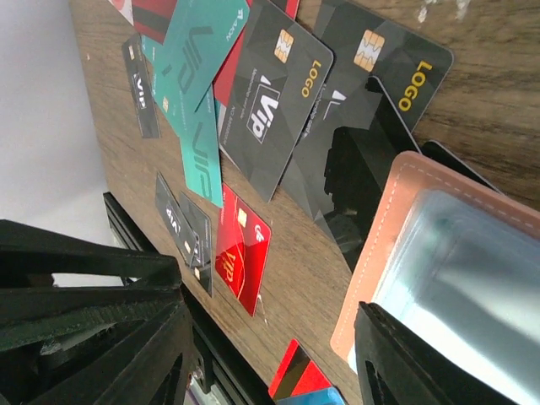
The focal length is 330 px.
Measured from the fingertips, the tan card holder near 415,173 is 2.4 inches away.
The gap between the jaw tips and the large red VIP card near 242,232 is about 4.7 inches.
The distance from the fingertips to the blue VIP card near 196,128 is 6.3 inches.
